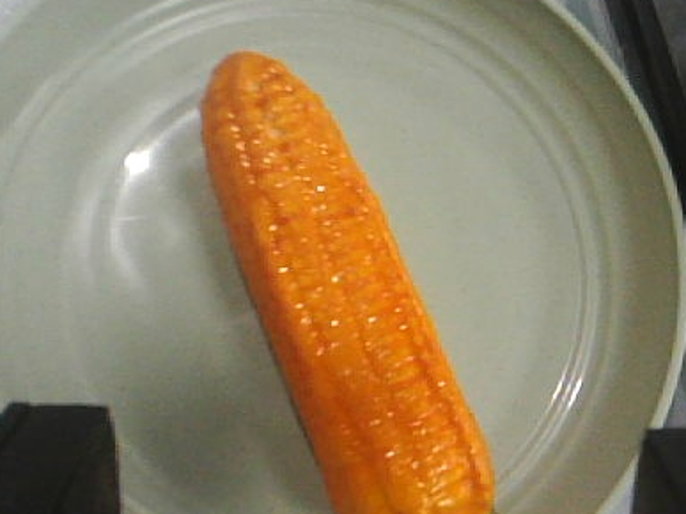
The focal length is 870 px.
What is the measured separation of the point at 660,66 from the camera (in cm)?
24.6

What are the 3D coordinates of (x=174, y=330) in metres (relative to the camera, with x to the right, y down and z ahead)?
(-0.044, 0.019, 0.231)

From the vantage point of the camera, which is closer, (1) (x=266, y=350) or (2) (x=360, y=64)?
(1) (x=266, y=350)

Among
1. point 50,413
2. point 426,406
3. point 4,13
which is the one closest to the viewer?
point 50,413

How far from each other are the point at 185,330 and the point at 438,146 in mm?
92

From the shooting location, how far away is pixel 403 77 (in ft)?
0.86

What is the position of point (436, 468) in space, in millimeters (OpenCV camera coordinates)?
(21, 46, 189)

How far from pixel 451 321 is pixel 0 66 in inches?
5.32

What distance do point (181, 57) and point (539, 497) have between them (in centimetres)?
15.6

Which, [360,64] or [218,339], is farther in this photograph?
[360,64]

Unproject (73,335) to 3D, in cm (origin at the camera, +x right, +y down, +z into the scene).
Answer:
(-6.9, 2.0, 22.6)

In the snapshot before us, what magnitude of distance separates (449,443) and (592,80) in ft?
0.39

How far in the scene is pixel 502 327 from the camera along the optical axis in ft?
0.80

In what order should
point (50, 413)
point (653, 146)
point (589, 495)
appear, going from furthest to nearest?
point (653, 146) > point (589, 495) > point (50, 413)

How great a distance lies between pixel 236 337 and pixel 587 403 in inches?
3.80

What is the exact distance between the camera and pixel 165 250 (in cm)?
23.8

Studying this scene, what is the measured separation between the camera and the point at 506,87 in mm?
263

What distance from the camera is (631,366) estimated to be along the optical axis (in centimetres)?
23.1

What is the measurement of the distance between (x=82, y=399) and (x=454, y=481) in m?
0.10

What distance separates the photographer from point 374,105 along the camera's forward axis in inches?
10.25

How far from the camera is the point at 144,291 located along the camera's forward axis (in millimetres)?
233

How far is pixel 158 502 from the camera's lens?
0.697 ft

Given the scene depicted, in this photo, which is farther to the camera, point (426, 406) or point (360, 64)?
point (360, 64)
